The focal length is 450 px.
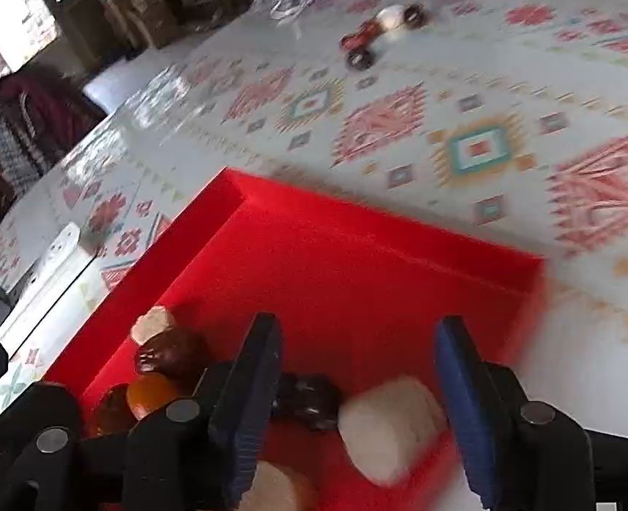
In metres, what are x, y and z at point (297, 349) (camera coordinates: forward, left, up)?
(0.233, 0.009, -0.049)

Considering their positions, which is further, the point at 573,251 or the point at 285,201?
the point at 285,201

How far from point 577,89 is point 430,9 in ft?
0.793

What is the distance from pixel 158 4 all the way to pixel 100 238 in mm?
4026

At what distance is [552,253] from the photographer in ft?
0.676

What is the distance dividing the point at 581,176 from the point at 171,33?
4220 mm

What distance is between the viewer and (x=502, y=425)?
69mm

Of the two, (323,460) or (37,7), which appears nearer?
(323,460)

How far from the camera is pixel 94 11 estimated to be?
12.782 ft

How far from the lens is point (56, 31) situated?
3.767 meters

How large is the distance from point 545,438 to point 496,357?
0.426ft

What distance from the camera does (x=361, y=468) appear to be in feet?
0.475

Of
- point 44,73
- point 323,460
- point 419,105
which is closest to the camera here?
point 323,460

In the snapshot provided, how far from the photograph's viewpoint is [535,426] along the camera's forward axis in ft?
0.218

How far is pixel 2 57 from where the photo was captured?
350.1cm

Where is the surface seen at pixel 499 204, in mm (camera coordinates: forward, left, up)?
(239, -105, 28)

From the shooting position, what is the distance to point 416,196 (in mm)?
270
